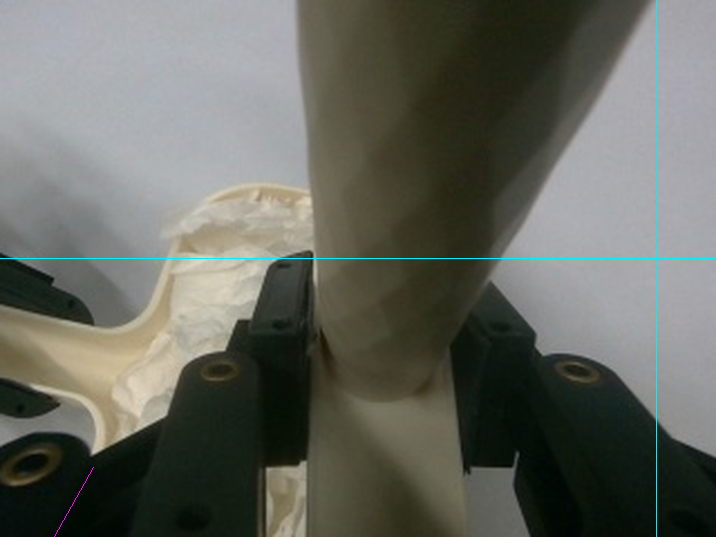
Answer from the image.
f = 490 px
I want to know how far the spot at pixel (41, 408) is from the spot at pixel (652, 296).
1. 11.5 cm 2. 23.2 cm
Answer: 2
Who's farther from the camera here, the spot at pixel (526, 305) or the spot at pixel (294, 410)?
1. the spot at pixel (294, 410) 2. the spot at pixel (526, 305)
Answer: 2
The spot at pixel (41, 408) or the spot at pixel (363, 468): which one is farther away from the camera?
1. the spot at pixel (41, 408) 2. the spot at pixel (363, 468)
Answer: 1
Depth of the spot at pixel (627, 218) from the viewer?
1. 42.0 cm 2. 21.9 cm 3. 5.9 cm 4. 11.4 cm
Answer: 2
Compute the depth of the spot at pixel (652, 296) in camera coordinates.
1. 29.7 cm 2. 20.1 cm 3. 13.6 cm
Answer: 2
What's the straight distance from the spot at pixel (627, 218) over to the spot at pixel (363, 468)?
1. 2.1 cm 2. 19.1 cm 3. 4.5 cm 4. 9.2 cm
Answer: 2
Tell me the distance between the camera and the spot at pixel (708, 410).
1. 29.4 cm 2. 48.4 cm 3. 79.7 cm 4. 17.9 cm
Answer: 4
